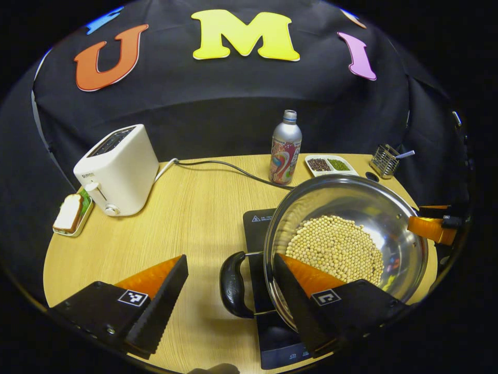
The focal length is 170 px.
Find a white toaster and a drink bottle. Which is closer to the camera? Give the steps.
White toaster: at (118, 169), depth ≈ 23.1 cm
Drink bottle: at (286, 148), depth ≈ 27.8 cm
Depths: 23.1 < 27.8
Closer: white toaster
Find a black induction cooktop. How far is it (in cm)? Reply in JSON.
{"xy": [258, 226], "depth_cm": 23.3}
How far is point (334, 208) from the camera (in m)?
0.23
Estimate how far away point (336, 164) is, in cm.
38.1
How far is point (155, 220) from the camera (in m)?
0.29
